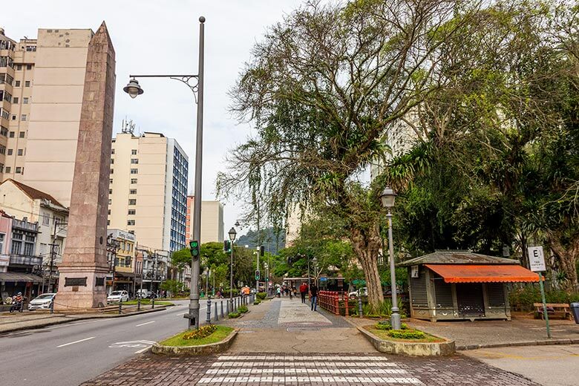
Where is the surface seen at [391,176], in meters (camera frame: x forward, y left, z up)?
(19.52, -4.68, 0.77)

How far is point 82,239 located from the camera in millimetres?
29672

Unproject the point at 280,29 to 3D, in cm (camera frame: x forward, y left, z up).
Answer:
(1909, 42, 734)

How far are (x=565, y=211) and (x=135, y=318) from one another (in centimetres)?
2429

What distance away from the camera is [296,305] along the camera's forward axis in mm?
36094

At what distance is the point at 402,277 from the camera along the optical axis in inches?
1334

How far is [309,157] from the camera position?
19.8 metres

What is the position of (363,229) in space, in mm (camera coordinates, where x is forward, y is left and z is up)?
(20578, -3570, -1740)

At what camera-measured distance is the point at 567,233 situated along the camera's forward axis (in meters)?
22.7

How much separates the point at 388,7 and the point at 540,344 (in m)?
13.5

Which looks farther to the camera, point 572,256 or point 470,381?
point 572,256

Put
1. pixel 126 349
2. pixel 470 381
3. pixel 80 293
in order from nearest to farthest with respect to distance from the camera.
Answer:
pixel 470 381, pixel 126 349, pixel 80 293

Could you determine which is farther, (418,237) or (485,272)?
(418,237)

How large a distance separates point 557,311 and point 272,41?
60.1 feet

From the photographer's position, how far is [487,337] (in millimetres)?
13719

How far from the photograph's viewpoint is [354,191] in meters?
20.0

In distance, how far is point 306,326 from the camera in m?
17.2

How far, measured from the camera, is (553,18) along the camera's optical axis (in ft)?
65.1

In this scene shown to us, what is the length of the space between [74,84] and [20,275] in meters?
39.1

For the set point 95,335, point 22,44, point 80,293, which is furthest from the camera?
point 22,44

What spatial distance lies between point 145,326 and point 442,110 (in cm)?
1837

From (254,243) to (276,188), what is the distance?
171 inches

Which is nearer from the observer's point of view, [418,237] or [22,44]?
[418,237]
